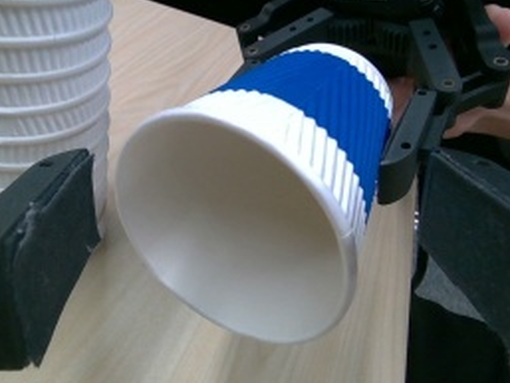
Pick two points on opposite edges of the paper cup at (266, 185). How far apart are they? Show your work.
Actual size ~ 7.0 cm
Edge pixels: (122, 155), (371, 208)
Size in pixels = sqrt((371 - 122)**2 + (208 - 155)**2) = 255 px
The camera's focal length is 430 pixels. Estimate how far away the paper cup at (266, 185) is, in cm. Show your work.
Depth = focal length * actual size / size in pixels = 430 * 7.0 / 255 = 11.8 cm
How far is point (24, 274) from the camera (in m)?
0.068
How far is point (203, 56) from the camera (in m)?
0.494
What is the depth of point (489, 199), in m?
0.069
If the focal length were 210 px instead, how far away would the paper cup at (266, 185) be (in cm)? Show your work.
Depth = focal length * actual size / size in pixels = 210 * 7.0 / 255 = 5.8 cm
